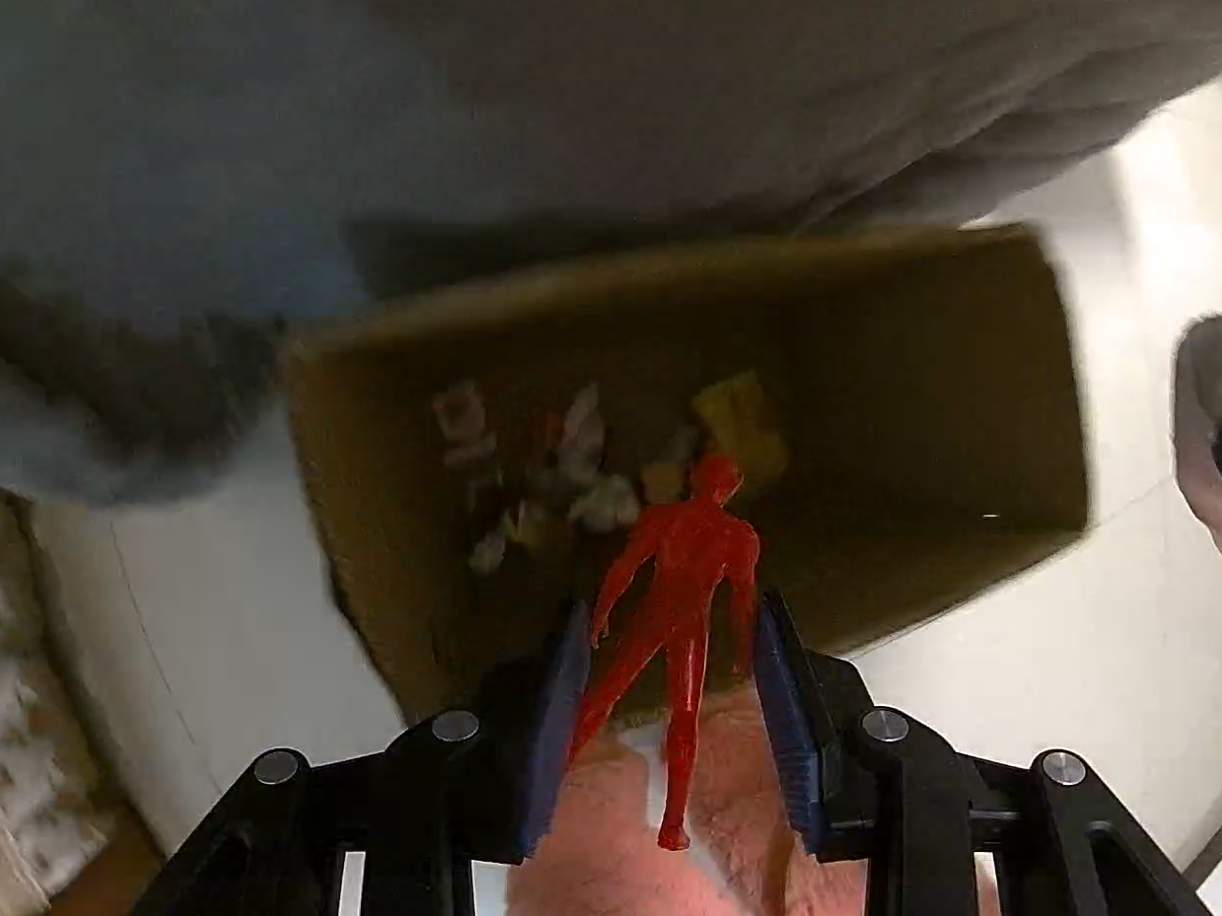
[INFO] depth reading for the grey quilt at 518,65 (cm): 13.0
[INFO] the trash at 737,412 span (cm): 11.7
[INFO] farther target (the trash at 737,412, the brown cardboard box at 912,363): trash
